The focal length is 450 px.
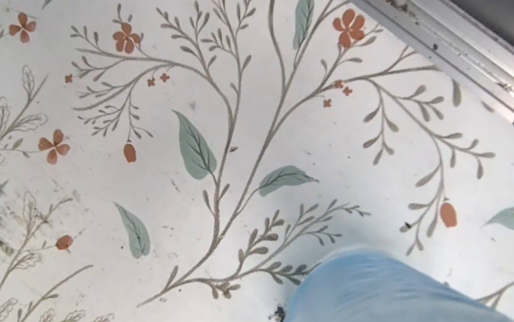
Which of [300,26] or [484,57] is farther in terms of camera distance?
[484,57]

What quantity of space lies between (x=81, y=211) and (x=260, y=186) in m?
0.084

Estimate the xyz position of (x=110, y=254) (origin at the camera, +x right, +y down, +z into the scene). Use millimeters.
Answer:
(-69, 41, 203)

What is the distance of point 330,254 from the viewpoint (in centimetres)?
20.6

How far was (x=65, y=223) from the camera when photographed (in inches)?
8.02

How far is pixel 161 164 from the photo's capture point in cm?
20.7

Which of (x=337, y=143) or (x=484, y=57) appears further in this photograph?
(x=484, y=57)

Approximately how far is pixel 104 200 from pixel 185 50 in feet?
0.250

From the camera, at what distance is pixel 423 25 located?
0.248 metres

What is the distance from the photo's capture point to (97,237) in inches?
8.02

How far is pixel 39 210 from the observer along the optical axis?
204mm

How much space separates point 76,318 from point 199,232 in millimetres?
69

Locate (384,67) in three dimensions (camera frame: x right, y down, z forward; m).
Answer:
(0.058, -0.040, 0.213)

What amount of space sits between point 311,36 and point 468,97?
76mm

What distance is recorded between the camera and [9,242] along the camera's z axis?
20.2 cm

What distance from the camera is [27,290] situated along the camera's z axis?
201mm

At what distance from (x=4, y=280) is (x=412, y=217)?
19.2 centimetres

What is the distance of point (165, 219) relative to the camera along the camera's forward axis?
205 mm

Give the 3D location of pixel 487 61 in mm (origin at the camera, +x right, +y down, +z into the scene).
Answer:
(121, -48, 248)

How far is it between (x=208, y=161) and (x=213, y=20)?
62 mm
